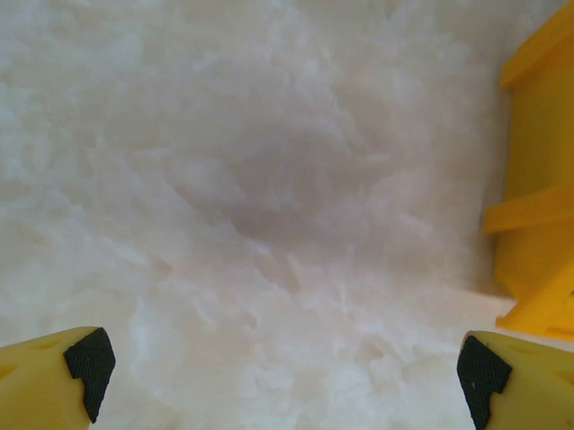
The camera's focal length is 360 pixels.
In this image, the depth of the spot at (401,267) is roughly 0.196 m.
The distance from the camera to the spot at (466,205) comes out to 0.203 m.
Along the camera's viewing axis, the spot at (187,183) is 0.200 m out.
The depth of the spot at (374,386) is 0.184 m.
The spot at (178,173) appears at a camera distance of 0.201 m.
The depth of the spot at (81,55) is 0.211 m.
